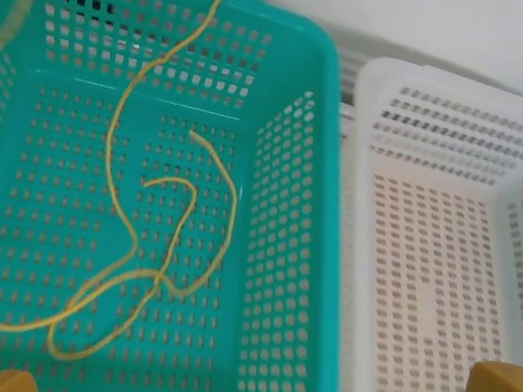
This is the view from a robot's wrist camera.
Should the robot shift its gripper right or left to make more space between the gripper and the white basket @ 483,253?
left
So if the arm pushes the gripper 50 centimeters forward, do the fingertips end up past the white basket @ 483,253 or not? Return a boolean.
true
